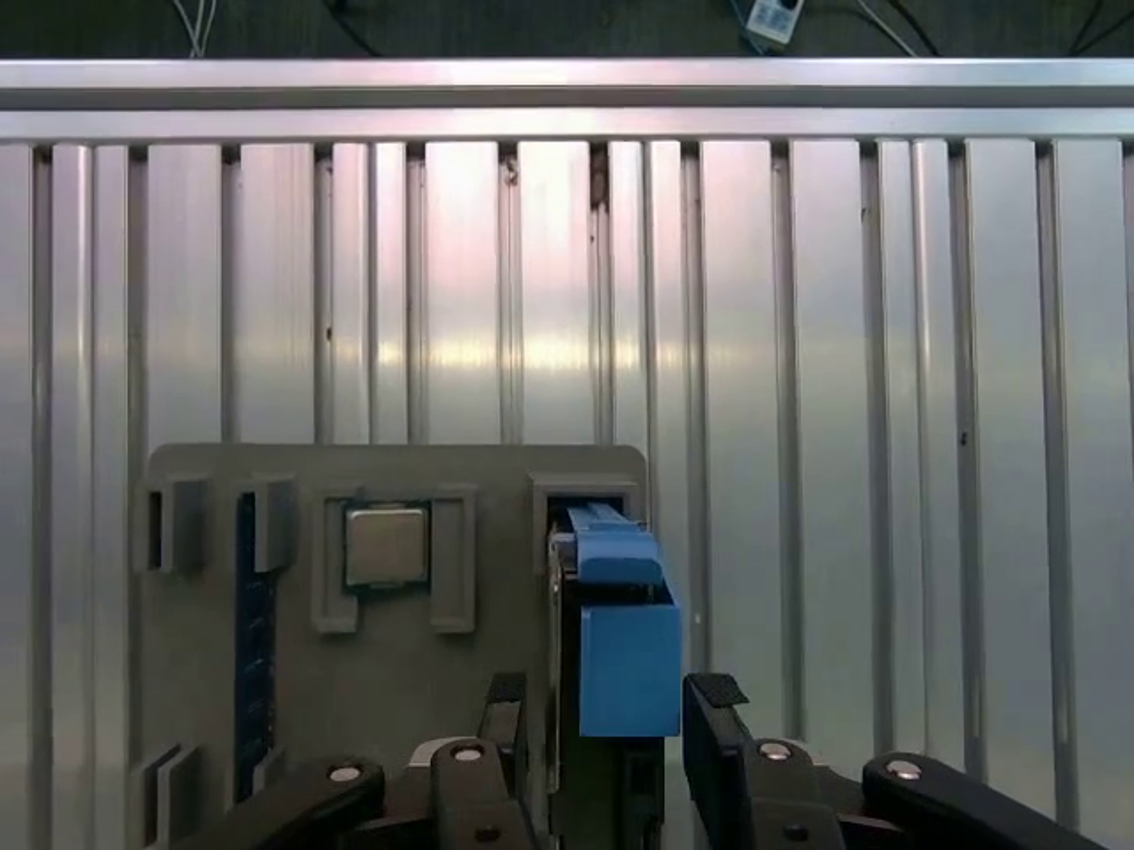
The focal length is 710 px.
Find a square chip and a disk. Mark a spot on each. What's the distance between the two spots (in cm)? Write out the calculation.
Square chip: pixel (385, 544), depth ~ 28.2 cm
Disk: pixel (622, 618), depth ~ 14.1 cm
Gap across the image ~ 8.3 cm
Depth gap = 28.2 - 14.1 = 14.1 cm
Total distance = sqrt(gap across the image**2 + depth gap**2) = sqrt(8.3**2 + 14.1**2) = 16.4 cm
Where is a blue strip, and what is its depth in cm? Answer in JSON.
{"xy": [252, 618], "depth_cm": 27.2}
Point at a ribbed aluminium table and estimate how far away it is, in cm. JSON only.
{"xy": [851, 356], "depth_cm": 30.8}
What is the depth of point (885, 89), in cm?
31.0
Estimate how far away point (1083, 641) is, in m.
0.31
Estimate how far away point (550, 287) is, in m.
0.30
